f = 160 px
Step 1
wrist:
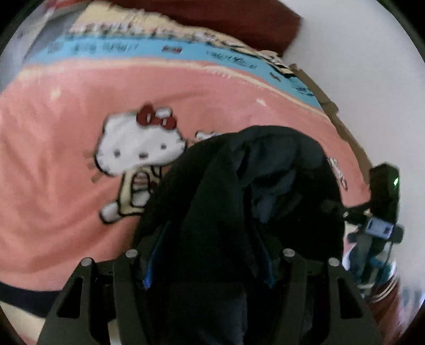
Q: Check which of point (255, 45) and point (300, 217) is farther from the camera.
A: point (255, 45)
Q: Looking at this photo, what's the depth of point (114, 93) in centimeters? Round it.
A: 24
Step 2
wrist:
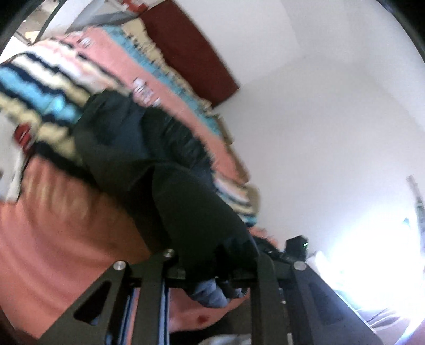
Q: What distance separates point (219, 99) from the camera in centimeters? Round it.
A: 190
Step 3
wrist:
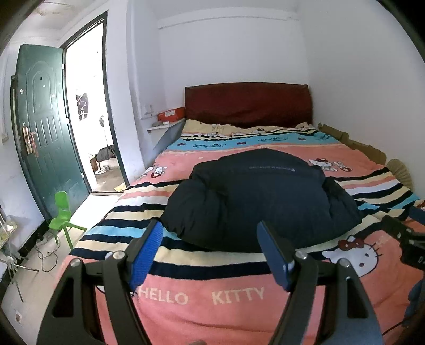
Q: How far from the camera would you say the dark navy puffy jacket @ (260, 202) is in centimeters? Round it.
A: 32
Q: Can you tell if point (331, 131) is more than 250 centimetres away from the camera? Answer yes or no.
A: no
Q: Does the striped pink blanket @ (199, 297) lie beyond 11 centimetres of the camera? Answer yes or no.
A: yes
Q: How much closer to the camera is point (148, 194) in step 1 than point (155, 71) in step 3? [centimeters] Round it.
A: 130
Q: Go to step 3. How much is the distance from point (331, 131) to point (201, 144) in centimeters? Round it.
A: 128
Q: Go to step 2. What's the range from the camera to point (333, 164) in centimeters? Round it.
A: 95
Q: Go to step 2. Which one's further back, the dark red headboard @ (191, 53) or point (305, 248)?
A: dark red headboard @ (191, 53)
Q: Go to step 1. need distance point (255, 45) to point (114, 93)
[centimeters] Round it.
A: 114
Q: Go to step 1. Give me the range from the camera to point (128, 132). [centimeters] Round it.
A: 22
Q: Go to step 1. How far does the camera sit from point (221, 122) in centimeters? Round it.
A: 32
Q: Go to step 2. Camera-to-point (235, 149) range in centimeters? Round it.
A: 157
